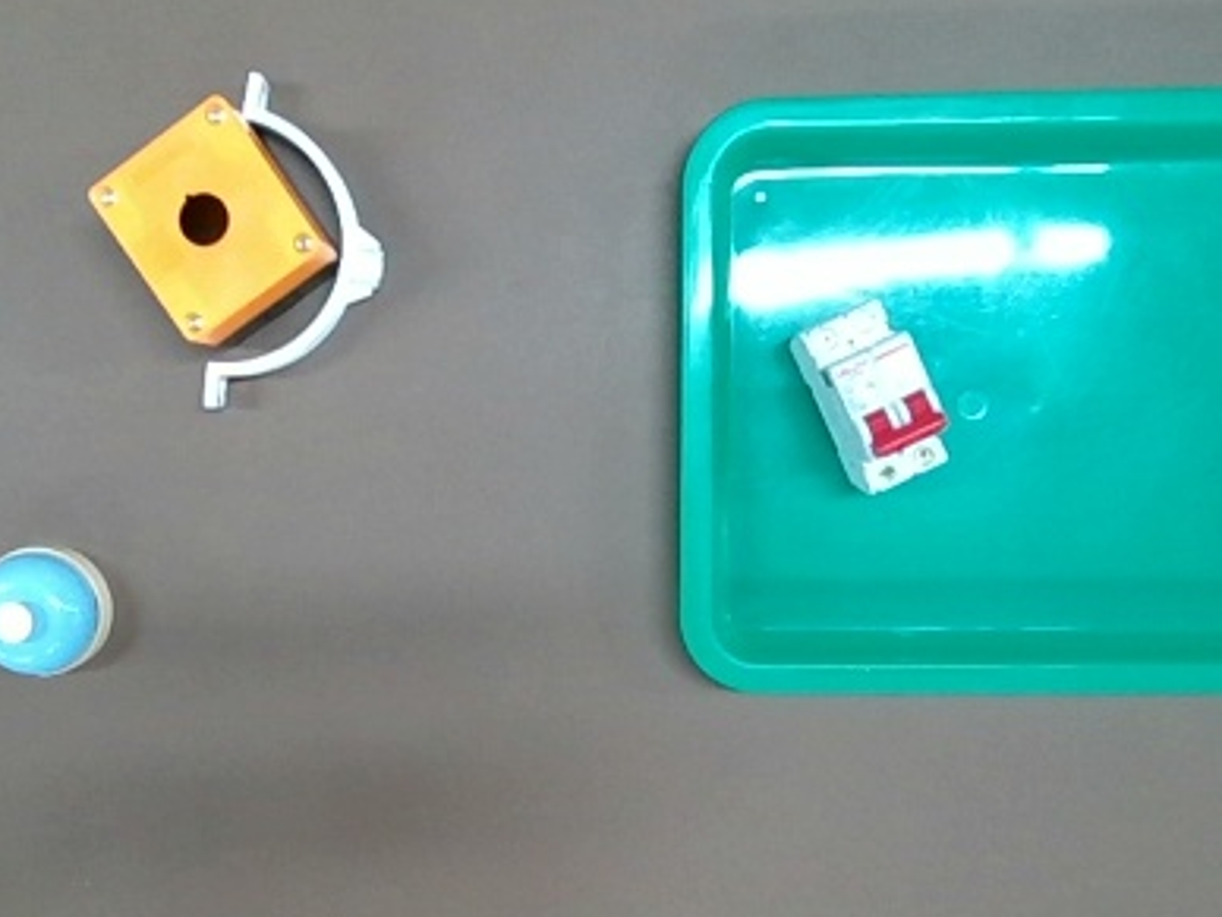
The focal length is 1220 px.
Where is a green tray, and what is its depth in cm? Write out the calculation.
Position in the image: (1173, 304)
Edge pixels: (1073, 96), (1073, 688)
Apparent size = 688 - 96 = 592 px
Actual size ≈ 25.9 cm
Depth = focal length * actual size / apparent size = 1220 * 25.9 / 592 = 53.4 cm
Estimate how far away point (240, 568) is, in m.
0.595
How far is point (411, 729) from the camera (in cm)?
60.1
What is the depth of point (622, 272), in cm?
56.3
